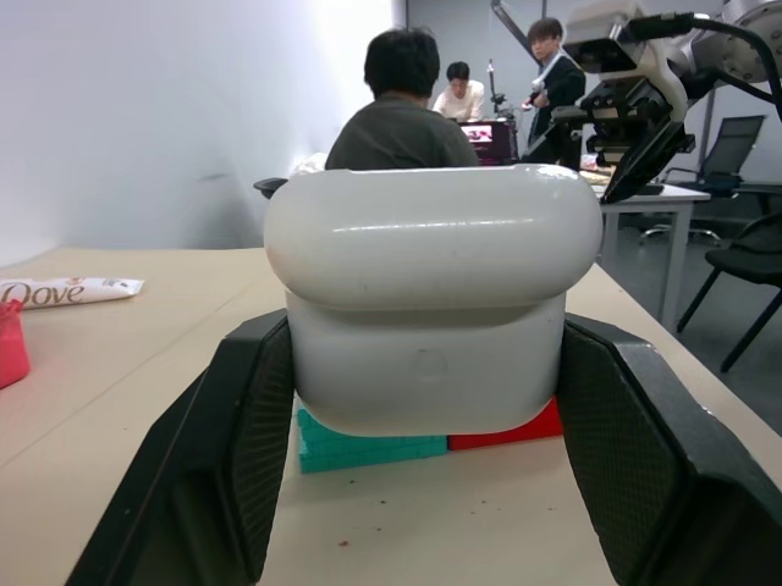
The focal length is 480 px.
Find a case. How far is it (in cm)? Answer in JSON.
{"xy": [429, 305], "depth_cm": 7.7}
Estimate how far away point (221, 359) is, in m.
0.074
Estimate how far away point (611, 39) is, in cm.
27.9
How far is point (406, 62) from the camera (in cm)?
114.9
